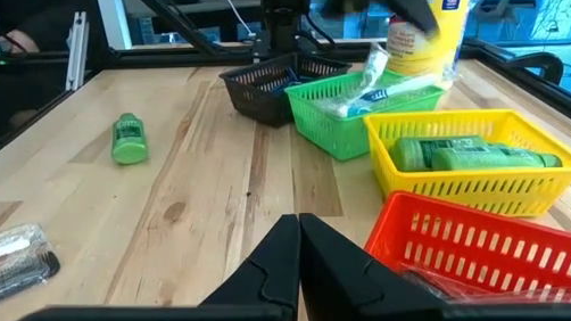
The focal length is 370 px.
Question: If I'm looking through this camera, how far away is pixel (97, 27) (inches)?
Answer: 27.7

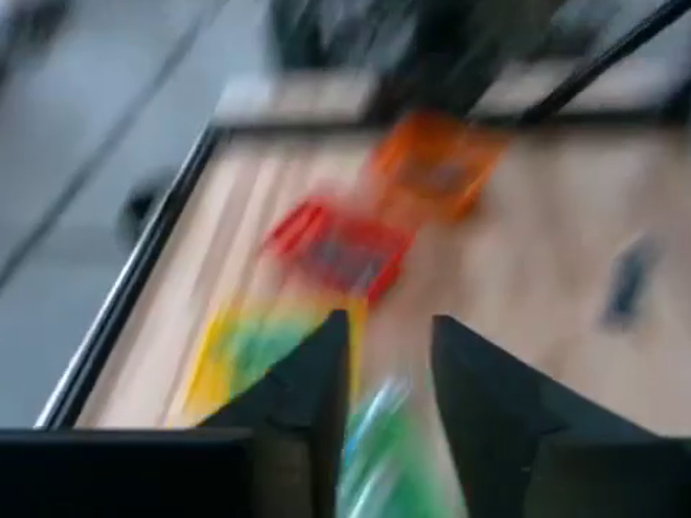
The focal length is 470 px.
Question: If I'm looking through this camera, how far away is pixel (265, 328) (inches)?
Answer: 19.1

